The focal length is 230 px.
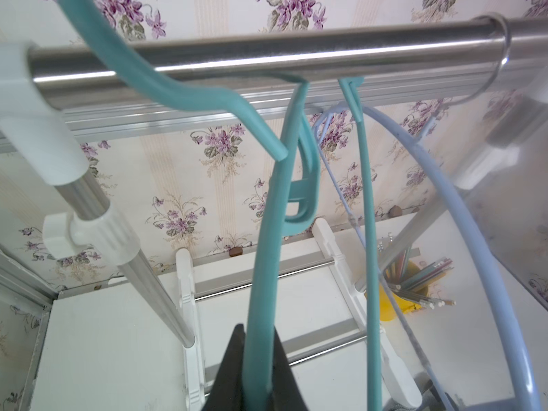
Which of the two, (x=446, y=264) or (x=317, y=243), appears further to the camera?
(x=317, y=243)

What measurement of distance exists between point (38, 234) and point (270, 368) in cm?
54.1

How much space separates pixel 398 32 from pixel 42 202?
1.678ft

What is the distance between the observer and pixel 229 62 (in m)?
0.101

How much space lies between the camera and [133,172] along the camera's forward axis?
374mm

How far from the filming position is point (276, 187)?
8.3cm

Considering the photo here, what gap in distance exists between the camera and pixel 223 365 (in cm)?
7.0

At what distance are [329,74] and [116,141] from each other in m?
0.340

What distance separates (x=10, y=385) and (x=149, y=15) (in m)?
0.636

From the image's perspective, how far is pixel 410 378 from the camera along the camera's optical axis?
44.2 centimetres

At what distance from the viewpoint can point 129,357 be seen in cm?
42.9

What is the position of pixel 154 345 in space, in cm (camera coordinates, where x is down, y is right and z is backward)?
(26.4, -24.1, -44.8)

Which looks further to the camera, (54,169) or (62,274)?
(62,274)

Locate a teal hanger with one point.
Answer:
(266, 249)

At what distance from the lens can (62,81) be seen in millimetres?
84

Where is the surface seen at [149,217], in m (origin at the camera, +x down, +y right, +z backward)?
(0.023, -0.258, -0.454)

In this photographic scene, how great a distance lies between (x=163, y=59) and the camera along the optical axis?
94 mm

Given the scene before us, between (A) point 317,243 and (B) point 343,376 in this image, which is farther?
(A) point 317,243
